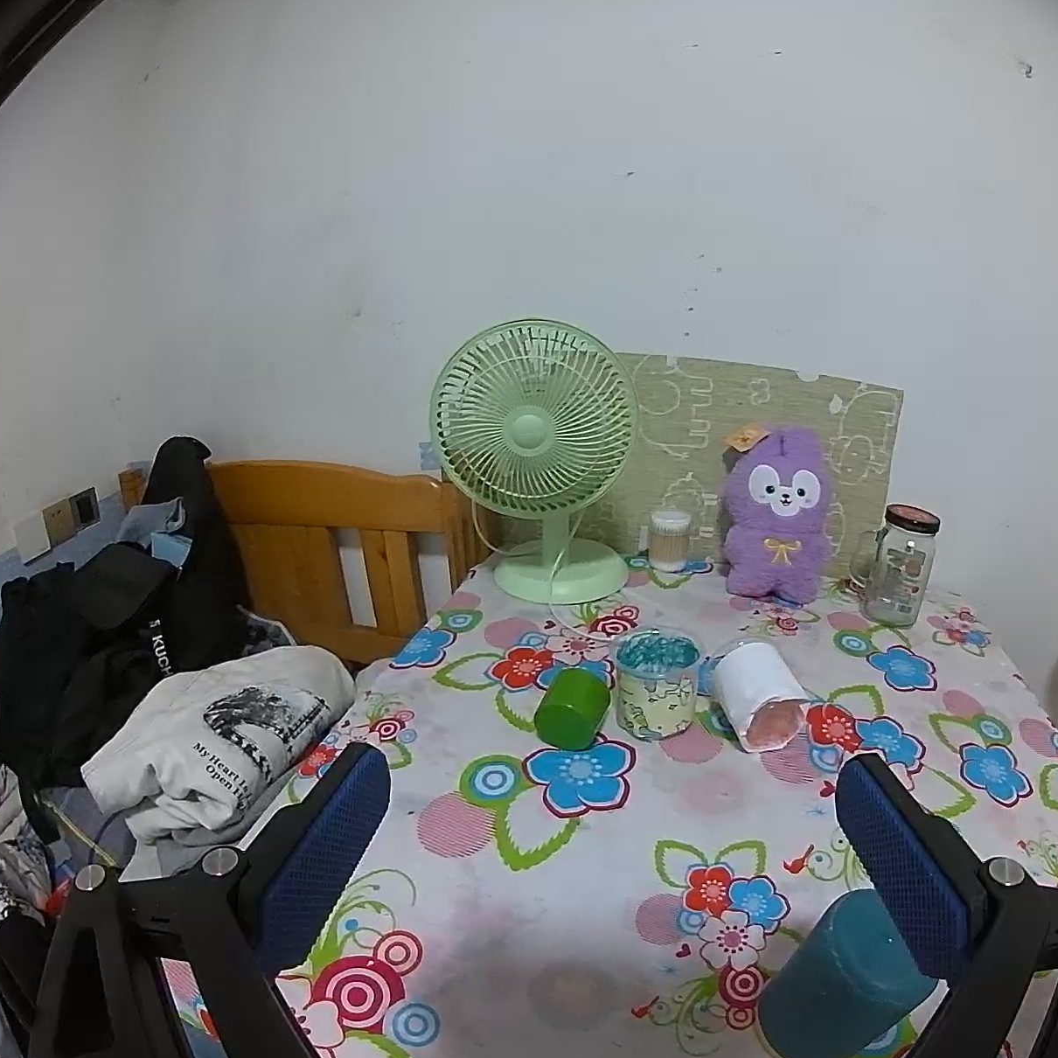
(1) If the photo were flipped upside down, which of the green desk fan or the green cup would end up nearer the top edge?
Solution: The green cup
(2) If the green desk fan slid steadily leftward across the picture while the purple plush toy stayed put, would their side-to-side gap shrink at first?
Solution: No
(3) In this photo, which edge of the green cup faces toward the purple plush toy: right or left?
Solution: Right
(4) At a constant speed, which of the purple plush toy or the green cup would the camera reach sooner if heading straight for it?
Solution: The green cup
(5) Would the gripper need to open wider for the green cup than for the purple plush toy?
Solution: No
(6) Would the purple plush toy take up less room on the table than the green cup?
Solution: No
